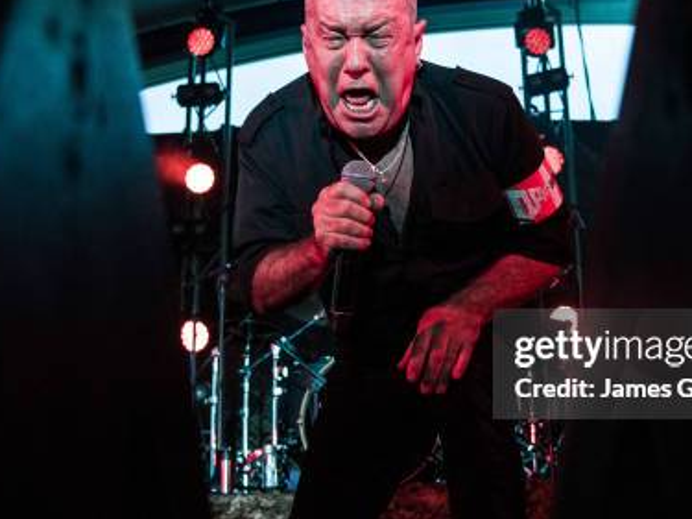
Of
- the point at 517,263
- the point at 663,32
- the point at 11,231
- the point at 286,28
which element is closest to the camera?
the point at 11,231

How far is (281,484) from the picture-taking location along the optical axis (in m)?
8.29

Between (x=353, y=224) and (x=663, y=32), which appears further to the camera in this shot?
(x=353, y=224)

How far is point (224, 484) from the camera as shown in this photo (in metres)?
7.60

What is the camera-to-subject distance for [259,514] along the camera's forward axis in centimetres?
267

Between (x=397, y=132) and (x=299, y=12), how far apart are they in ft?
29.2

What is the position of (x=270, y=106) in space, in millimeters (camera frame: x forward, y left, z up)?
(2630, 220, 447)

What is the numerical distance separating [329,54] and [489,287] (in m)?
0.78

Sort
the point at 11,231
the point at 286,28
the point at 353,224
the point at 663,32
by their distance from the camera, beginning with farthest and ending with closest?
1. the point at 286,28
2. the point at 353,224
3. the point at 663,32
4. the point at 11,231

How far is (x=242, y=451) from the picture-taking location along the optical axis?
8.22 meters

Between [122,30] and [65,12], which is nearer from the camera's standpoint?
[65,12]

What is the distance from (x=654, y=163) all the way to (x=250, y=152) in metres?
1.94

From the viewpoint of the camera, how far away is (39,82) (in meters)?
0.66

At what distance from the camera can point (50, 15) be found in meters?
0.68

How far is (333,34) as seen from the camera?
242 centimetres

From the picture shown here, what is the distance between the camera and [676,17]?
0.73m

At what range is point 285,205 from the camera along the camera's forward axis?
8.45ft

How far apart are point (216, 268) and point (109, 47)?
807 centimetres

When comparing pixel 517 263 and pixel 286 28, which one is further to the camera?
pixel 286 28

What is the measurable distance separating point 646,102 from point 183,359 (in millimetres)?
550

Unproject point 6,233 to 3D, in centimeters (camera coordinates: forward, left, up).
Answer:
(62, 23, 2)

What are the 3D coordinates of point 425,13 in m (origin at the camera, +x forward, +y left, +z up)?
(11.19, -0.99, 3.08)

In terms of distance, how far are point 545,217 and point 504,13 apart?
32.7 ft
